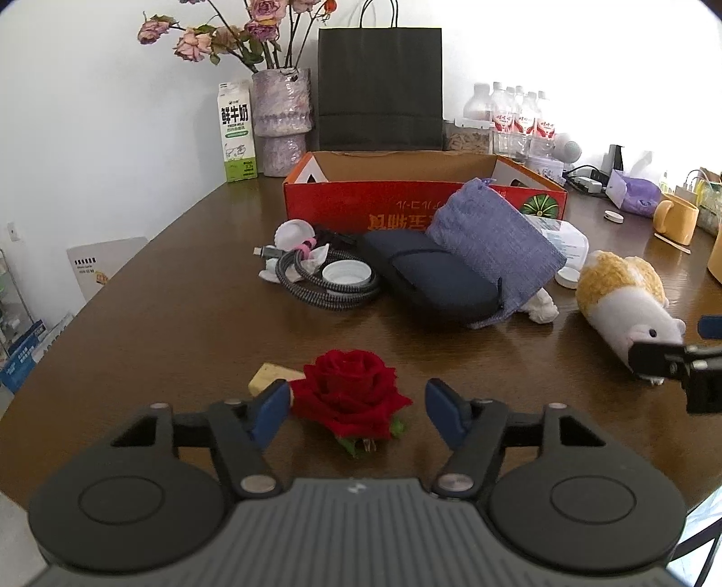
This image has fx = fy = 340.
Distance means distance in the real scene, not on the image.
Based on this photo, what's the distance between the spot at pixel (91,206) and the spot at pixel (289,260)? Round it.
That's roughly 100 cm.
What's the range from the camera to the spot at pixel (584,269)? Round it.
Close to 23 cm.
how far apart the spot at pixel (584,269) and the spot at pixel (603,235)
Round it.
Best guess: 27 cm.
Distance of the spot at pixel (338,149) from camera < 37 cm? Reply YES or NO.
NO
Is the spot at pixel (260,145) nearer than 30 cm to the camera or not? Reply YES or NO.
NO
Checking: how far is the spot at pixel (603,235) from my camera right now? Round it.
I'd estimate 41 cm.
how far away is the spot at pixel (289,260) from the camera in this shot
Round it.
Maybe 29 cm.
